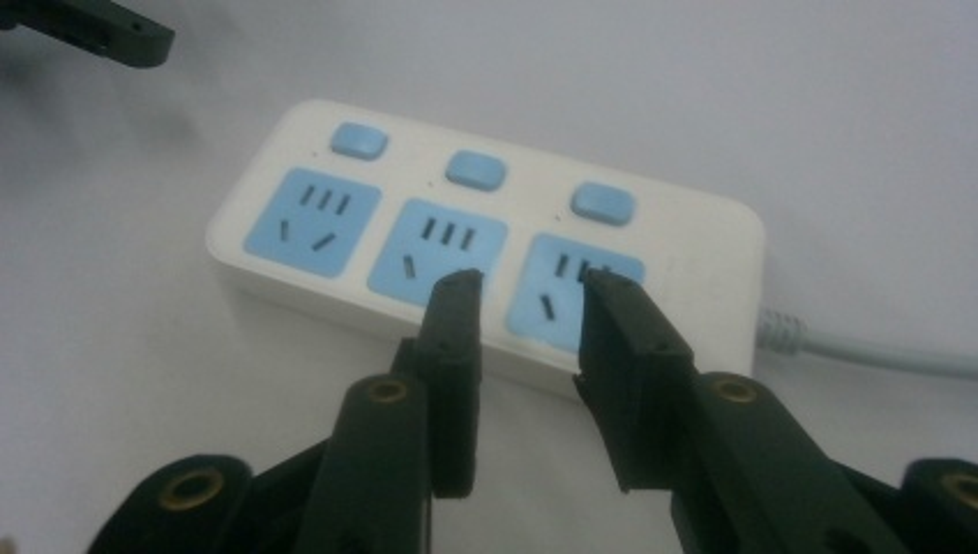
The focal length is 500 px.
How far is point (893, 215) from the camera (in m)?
0.187
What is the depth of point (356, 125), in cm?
17.1
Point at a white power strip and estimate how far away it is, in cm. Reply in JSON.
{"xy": [381, 201], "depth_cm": 15.8}
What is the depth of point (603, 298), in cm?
9.1
